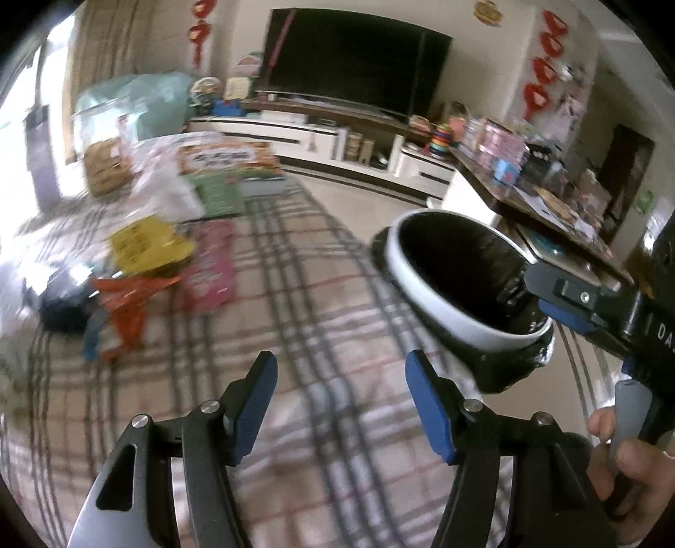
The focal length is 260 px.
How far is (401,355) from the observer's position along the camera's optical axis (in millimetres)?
181

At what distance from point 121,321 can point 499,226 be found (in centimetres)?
128.1

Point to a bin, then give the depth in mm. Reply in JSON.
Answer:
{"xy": [426, 304], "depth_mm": 204}

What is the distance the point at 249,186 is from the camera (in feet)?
0.946

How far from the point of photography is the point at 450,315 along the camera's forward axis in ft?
0.636

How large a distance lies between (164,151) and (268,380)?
0.553 metres

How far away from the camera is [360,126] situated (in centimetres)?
153.4

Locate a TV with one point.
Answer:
[355, 59]

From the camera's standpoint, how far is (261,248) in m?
0.235

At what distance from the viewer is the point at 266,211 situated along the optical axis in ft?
0.913

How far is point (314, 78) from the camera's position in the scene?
129.8 centimetres

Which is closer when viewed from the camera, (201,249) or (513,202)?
(201,249)

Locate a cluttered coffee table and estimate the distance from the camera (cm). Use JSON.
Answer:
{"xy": [527, 198], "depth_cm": 88.9}

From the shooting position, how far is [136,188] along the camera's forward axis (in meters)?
0.167

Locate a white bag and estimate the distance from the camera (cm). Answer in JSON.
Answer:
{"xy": [169, 186], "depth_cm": 17.1}

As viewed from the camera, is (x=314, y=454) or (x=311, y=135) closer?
(x=314, y=454)

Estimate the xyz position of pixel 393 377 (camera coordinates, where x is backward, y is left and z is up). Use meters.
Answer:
(-0.170, -0.035, -0.058)

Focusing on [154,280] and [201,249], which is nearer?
[154,280]

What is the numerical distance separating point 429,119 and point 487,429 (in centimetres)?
202.8

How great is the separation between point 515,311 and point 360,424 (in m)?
0.259

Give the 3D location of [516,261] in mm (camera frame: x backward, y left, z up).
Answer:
(-290, -227, 39)
